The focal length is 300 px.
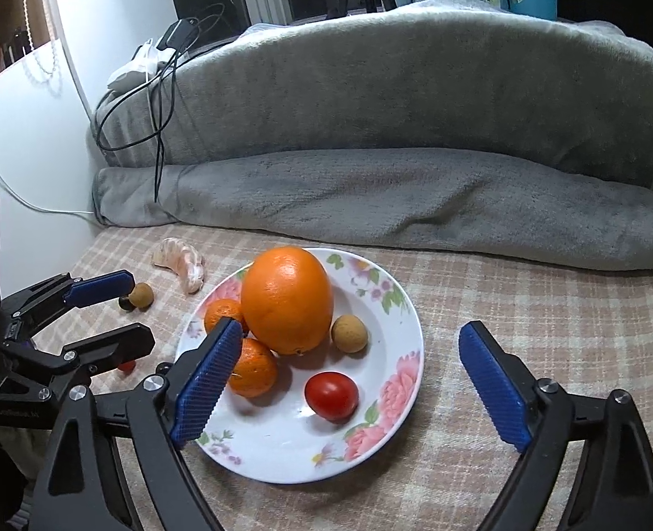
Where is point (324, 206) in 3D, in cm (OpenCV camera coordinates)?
(-0.3, -5.7, 28.7)

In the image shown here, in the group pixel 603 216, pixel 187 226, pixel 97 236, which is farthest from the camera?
pixel 97 236

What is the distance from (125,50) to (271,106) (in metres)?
0.487

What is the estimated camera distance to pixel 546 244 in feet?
0.652

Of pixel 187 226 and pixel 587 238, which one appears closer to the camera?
pixel 587 238

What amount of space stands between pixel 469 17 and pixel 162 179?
1.389ft

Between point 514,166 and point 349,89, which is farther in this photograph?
point 349,89

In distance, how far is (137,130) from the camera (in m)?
0.367

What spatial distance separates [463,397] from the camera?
0.171 meters

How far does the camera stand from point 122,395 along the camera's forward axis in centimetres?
6.8

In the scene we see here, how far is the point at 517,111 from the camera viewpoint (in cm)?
18.4

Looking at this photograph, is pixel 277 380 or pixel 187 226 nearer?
pixel 277 380

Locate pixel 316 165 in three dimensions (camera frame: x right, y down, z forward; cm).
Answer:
(-1.0, -9.6, 27.9)

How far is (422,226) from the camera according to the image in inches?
9.92

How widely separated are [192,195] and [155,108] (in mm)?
144

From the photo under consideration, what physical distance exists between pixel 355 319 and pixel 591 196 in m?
0.227

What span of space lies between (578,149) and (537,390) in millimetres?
237

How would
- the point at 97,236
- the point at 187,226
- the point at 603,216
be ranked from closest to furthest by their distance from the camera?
the point at 603,216 < the point at 187,226 < the point at 97,236

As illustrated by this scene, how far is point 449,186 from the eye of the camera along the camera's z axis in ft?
0.748

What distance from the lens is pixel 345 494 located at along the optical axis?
0.475 feet

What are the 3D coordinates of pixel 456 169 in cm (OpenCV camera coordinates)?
(10.8, -7.9, 22.3)

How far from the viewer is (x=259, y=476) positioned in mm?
136

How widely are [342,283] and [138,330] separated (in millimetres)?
152
